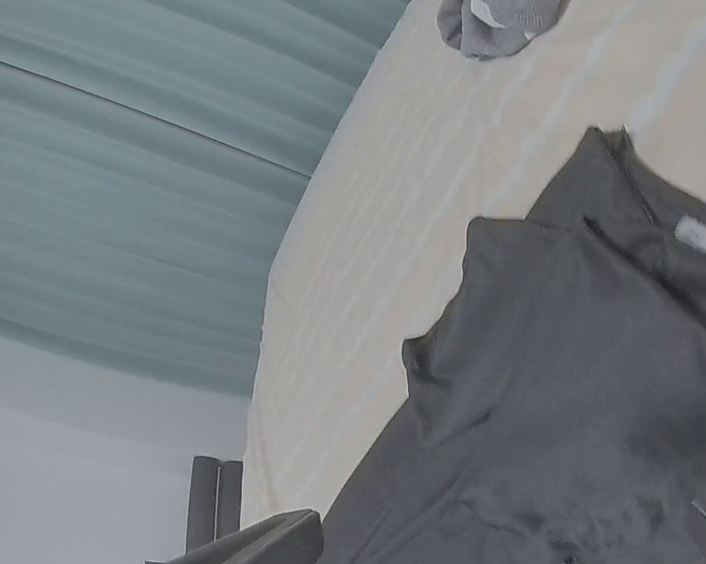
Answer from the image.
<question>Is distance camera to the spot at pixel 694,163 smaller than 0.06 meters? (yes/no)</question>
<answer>no</answer>
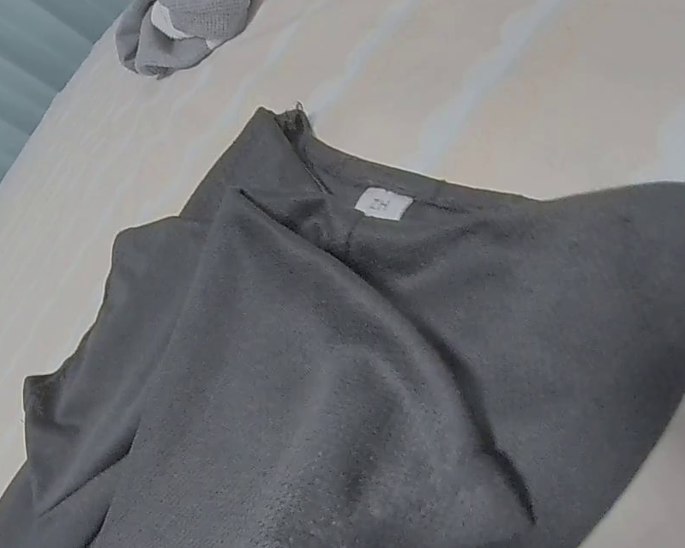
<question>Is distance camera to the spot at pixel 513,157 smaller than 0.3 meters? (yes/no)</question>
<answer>yes</answer>
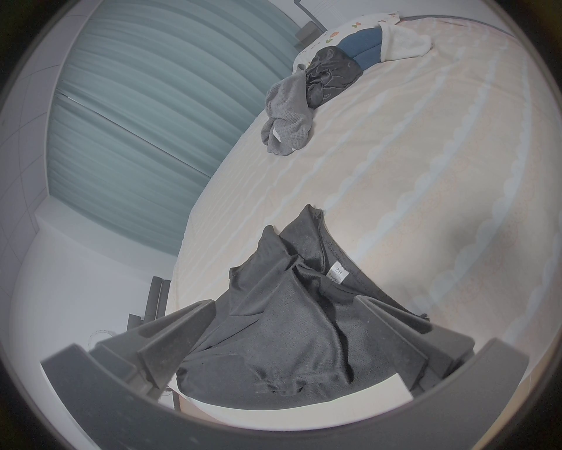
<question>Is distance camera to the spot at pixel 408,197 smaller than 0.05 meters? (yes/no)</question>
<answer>no</answer>
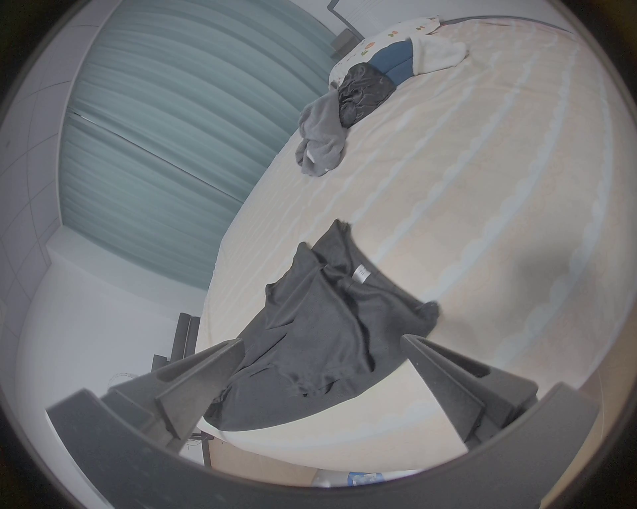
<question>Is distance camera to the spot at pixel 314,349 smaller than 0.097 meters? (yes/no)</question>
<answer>no</answer>
